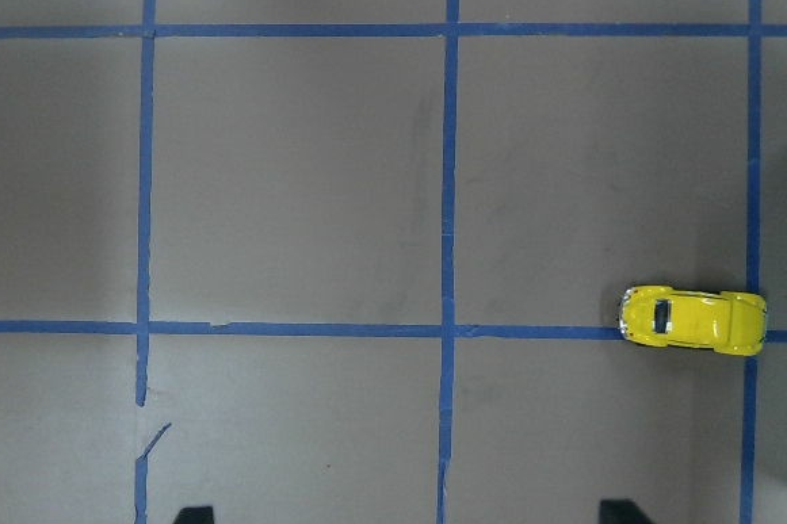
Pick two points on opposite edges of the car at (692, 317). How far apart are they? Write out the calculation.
Actual size ≈ 4.2 cm
Edge pixels: (690, 346), (695, 291)
Size in pixels = √((695 − 690)² + (346 − 291)²) = 55 px
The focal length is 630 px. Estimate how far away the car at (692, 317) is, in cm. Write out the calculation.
Depth = focal length × actual size ÷ size in pixels = 630 × 4.2 ÷ 55 = 48.1 cm
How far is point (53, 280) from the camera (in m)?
0.51
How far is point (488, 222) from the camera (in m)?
0.50
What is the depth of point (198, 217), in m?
0.51
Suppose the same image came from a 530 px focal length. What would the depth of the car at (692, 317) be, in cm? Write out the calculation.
Depth = focal length × actual size ÷ size in pixels = 530 × 4.2 ÷ 55 = 40.5 cm
